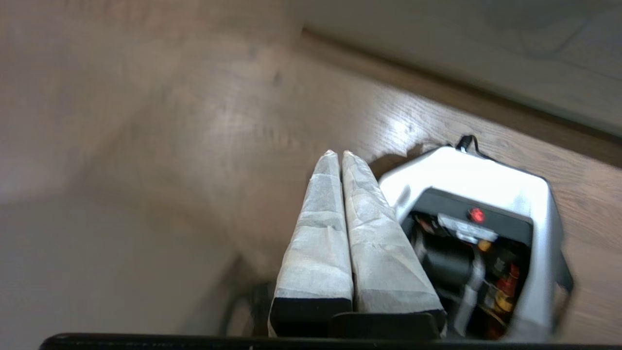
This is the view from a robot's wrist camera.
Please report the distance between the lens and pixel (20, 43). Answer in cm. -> Approximately 102 cm
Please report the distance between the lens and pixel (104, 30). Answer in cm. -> Approximately 100 cm
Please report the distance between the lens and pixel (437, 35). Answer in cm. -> Approximately 89 cm
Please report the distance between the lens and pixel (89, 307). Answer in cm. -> Approximately 101 cm
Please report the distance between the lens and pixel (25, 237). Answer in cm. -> Approximately 103 cm
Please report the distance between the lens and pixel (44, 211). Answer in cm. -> Approximately 102 cm
